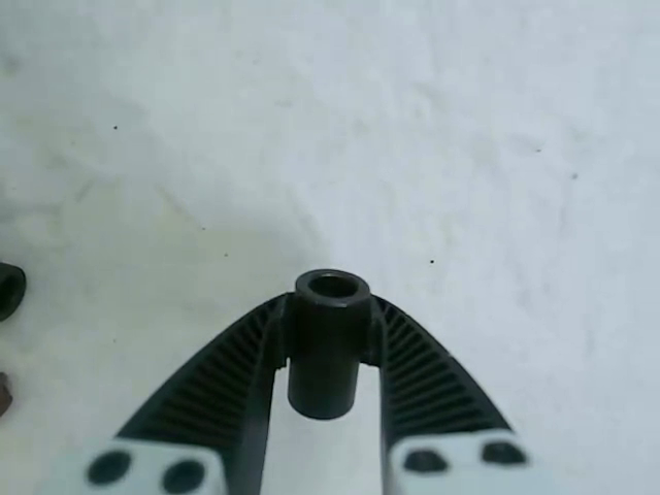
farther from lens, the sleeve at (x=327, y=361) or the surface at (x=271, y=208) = surface at (x=271, y=208)
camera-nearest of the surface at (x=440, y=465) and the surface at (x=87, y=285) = surface at (x=440, y=465)
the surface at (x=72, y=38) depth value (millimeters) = 143
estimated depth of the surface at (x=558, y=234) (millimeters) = 161
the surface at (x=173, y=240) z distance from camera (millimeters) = 155
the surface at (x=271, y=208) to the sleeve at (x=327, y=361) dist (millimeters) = 56
